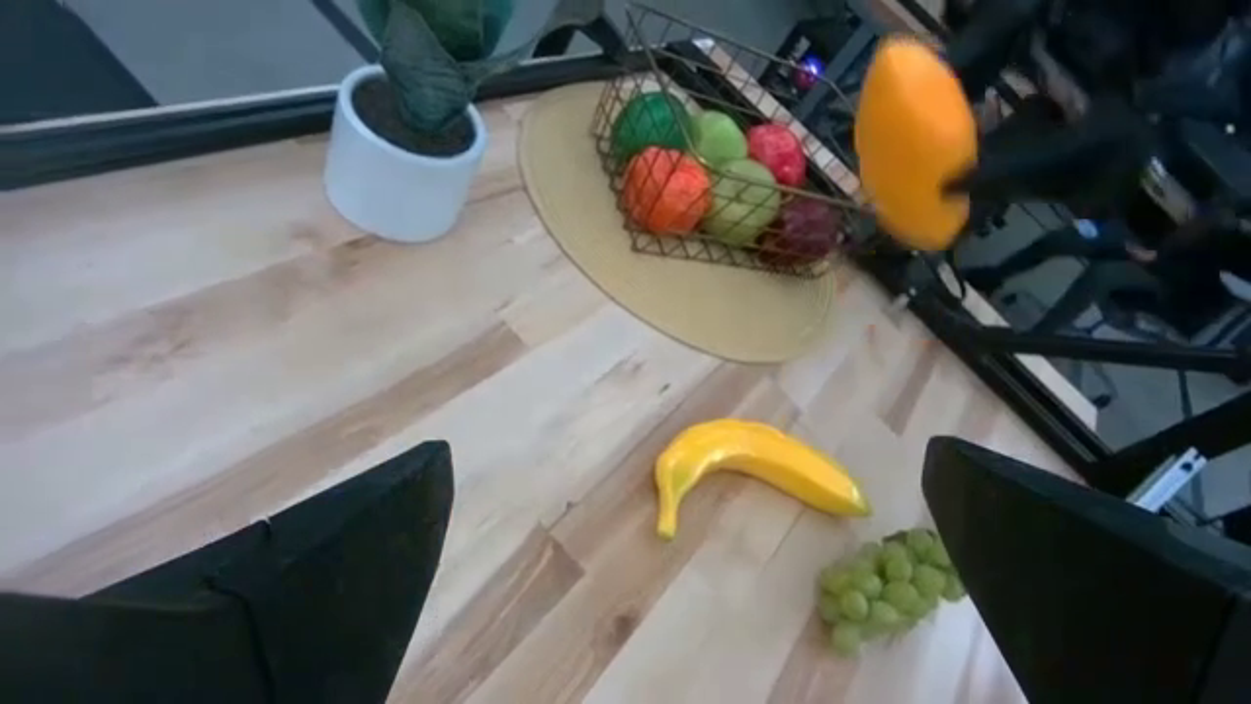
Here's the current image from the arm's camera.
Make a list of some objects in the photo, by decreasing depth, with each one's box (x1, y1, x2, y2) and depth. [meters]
1. red apple: [747, 123, 805, 186]; 0.646 m
2. red apple: [756, 198, 842, 266]; 0.621 m
3. green apple: [692, 110, 749, 168]; 0.591 m
4. round beige placemat: [518, 84, 835, 364]; 0.581 m
5. green apple: [702, 158, 780, 246]; 0.579 m
6. wire fruit basket: [592, 4, 870, 278]; 0.468 m
7. yellow banana: [655, 418, 872, 540]; 0.450 m
8. green grape bunch: [817, 528, 966, 657]; 0.419 m
9. white plant pot: [324, 66, 487, 242]; 0.408 m
10. green potted plant: [324, 0, 600, 242]; 0.400 m

